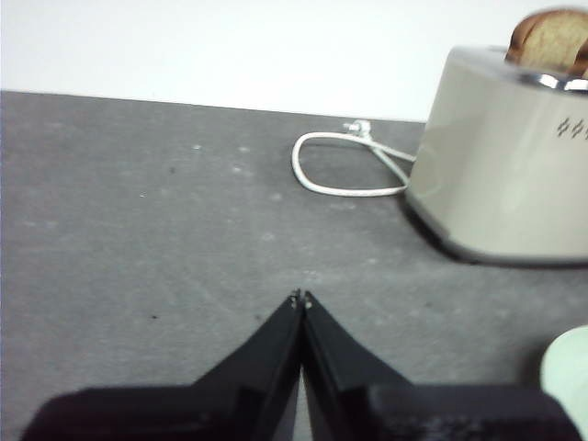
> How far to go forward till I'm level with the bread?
0.322 m.
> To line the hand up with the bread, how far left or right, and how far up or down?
Slide 0.241 m to the right and 0.093 m up.
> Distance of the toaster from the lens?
Around 0.352 m.
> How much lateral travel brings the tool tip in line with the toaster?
Probably 0.168 m to the right.
